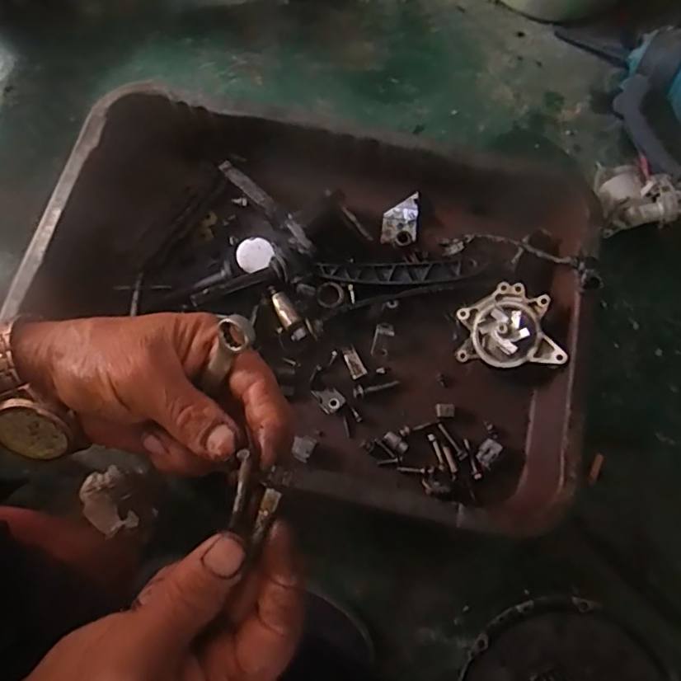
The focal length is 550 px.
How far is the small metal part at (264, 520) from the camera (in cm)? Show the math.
Opposite edges: (274, 488), (255, 547)
Real span ≈ 2.5 cm
Span in the image = √((274 − 255)² + (547 − 488)²) = 62 px
Distance from the camera = focal length × real span / span in the image = 550 × 2.5 / 62 = 22.2 cm
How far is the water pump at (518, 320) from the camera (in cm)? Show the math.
Opposite edges: (455, 355), (568, 356)
Real span ≈ 13.3 cm
Span in the image = √((568 − 455)² + (356 − 355)²) = 113 px
Distance from the camera = focal length × real span / span in the image = 550 × 13.3 / 113 = 64.7 cm
